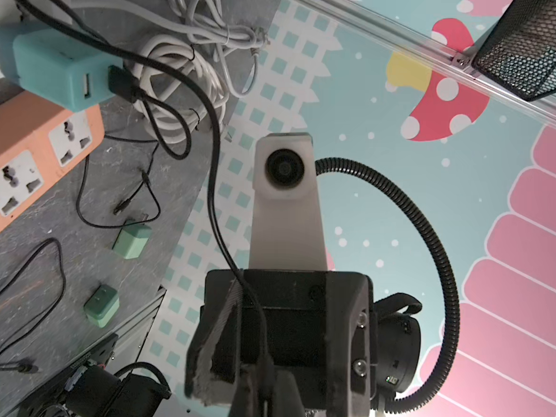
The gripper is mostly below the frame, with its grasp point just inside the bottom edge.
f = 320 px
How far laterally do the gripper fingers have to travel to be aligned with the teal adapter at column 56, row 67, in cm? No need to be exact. left: 10
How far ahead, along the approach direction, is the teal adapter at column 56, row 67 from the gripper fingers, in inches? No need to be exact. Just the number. 4
